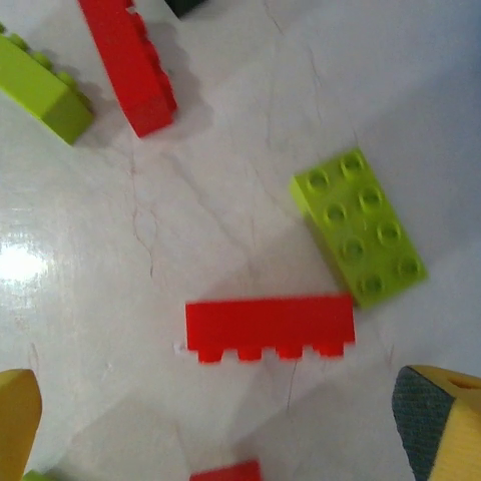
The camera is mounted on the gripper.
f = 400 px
To approach the red lego located at (287, 325) from the side facing the lime-green lego located at (19, 70), do I come in from the right or left, in the camera view? Answer in JSON.
Answer:
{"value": "left"}
With a barrier placed midway between the lime-green lego located at (19, 70) and the red lego located at (287, 325), which side of it in the image, left or right, would the arm reach to grab the red lego located at (287, 325)? Answer in JSON.
Answer:
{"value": "right"}
